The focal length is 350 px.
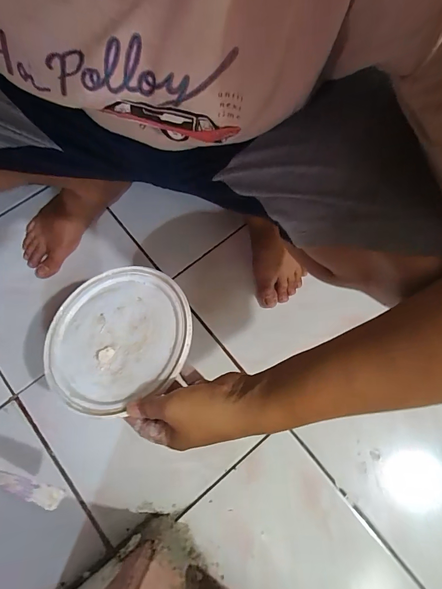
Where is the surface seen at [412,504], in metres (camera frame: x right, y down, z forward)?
(0.276, 0.301, 0.499)

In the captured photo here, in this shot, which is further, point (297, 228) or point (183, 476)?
point (183, 476)

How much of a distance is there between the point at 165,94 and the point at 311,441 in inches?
19.54

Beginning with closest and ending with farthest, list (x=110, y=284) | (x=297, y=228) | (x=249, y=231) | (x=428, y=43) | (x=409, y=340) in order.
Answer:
(x=428, y=43) < (x=409, y=340) < (x=297, y=228) < (x=110, y=284) < (x=249, y=231)

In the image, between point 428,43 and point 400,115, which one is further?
point 400,115

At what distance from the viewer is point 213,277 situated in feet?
2.026

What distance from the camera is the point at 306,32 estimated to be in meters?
0.185

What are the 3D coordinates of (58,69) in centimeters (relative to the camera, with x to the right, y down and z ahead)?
(-11.1, -15.3, 23.7)

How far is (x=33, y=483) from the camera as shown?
37.9cm

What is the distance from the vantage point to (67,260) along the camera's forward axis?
0.622 metres

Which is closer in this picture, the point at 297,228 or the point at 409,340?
the point at 409,340

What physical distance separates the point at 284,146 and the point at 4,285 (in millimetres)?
548

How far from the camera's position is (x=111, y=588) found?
34.9 cm

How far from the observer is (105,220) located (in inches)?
25.69

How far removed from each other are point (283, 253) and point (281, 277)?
0.132 feet

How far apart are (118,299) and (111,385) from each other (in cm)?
10.8

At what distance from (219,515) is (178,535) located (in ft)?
0.203

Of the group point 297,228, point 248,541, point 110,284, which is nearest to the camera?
point 297,228

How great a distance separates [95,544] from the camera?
494 millimetres

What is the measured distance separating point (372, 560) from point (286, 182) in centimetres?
52.5

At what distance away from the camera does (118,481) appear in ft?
1.675

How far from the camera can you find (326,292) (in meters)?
0.681

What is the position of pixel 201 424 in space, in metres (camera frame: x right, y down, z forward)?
(-0.016, 0.112, 0.297)
